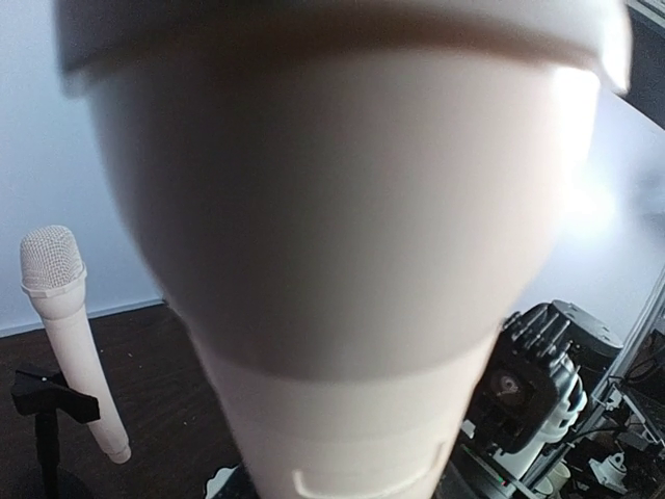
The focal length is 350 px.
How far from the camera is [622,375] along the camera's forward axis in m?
0.536

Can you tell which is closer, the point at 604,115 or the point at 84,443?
the point at 84,443

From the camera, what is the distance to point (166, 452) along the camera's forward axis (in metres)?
0.075

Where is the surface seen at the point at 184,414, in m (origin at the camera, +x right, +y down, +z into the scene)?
(-0.274, 0.268, 0.527)

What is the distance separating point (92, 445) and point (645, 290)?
3.414ft

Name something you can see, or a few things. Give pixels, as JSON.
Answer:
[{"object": "clip", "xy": [47, 399]}]

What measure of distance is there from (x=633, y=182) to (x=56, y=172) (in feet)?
3.582

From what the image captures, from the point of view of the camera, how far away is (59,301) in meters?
0.173

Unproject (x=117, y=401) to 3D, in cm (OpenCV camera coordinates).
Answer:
(-36.8, 23.3, 46.3)

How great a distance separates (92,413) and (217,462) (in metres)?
0.321

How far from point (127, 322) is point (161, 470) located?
2.424 feet

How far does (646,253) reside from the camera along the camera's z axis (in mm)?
550

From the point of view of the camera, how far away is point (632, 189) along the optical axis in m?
0.550

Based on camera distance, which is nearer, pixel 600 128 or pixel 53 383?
pixel 53 383

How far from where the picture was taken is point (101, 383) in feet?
0.728

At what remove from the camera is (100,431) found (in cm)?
22.9

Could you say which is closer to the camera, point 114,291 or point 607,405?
point 607,405

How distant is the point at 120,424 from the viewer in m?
0.249
